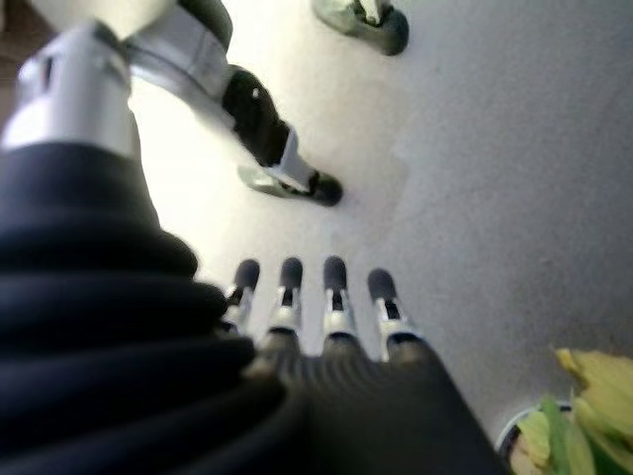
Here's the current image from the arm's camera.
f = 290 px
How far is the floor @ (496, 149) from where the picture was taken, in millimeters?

approx. 508 millimetres

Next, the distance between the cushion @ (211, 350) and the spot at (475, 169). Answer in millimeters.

I can't see the cushion here.

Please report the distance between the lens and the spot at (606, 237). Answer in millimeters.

approx. 487 millimetres

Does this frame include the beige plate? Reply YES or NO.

NO

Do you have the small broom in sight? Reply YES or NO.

NO

